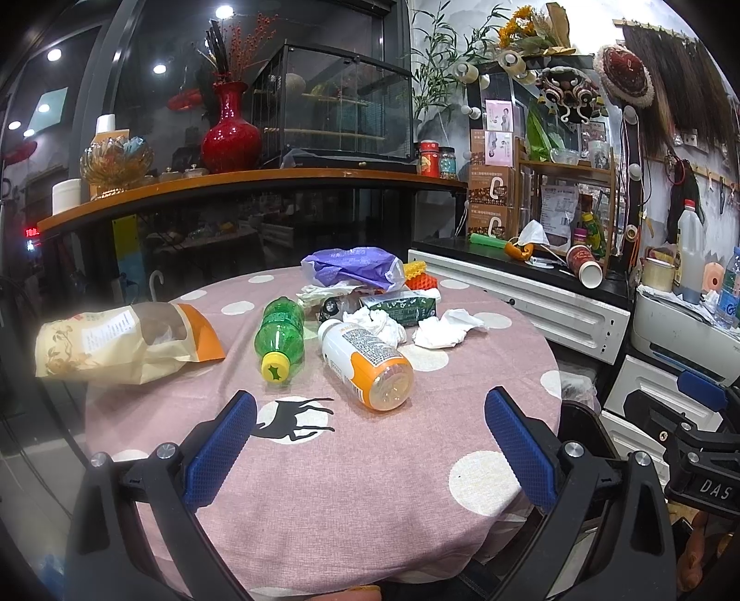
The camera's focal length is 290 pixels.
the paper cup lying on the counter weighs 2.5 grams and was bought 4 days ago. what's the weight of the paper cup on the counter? it weighs 2.5 grams.
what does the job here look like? clearing trash off a table
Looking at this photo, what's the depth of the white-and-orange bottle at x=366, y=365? 25.5 cm
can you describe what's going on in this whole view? a round table with a pink spotted cloth has bottles, crumpled tissues and bags lying on it, with gripper jaws with blue pads in the foreground. behind it there's a wooden shelf with a red vase and a glass case, and on the right a cluttered counter with boxes, bottles and white drawers.
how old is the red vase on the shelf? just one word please unknown
